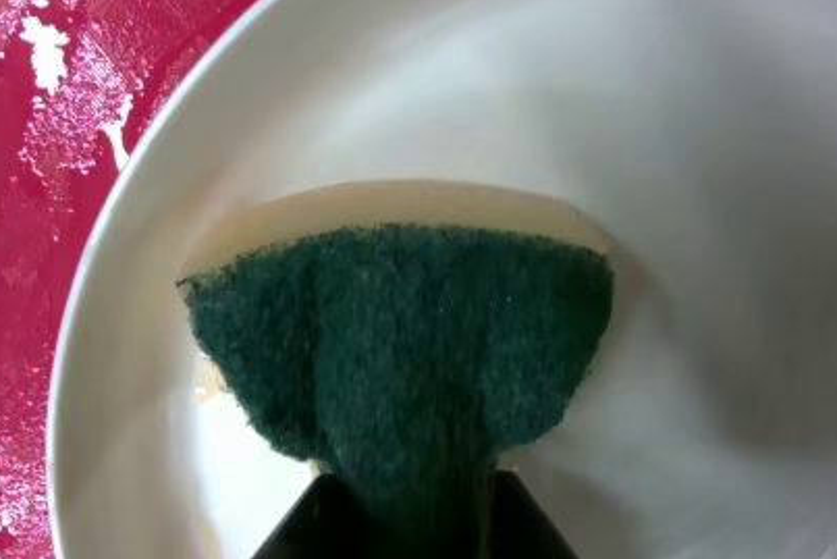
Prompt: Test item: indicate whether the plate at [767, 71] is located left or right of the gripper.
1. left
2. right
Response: 2

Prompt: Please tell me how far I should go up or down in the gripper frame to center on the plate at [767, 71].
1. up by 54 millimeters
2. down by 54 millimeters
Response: 1

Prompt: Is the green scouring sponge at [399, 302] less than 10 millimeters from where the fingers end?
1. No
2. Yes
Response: 1

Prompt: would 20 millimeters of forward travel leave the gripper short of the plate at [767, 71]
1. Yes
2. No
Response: 1

